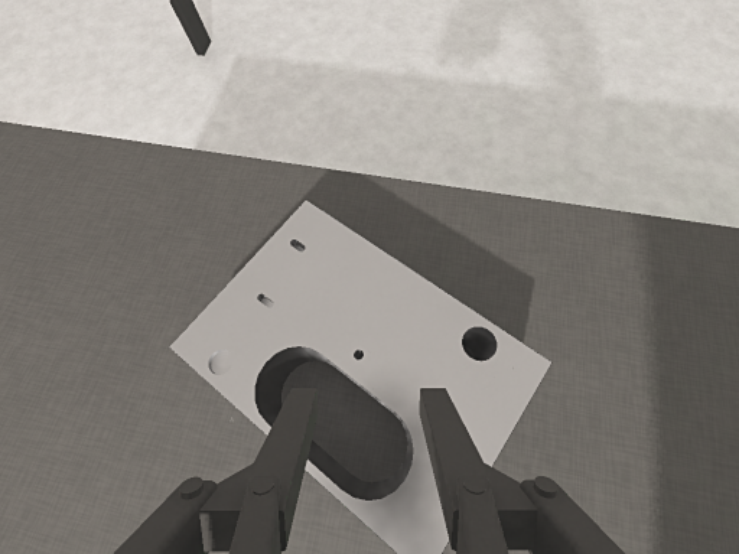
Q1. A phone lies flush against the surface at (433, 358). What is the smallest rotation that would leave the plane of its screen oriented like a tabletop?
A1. approx. 0°

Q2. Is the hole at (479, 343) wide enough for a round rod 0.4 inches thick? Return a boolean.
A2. true

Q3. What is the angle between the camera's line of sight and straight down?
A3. approx. 21°

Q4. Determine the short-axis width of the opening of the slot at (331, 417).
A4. approx. 2.1 inches

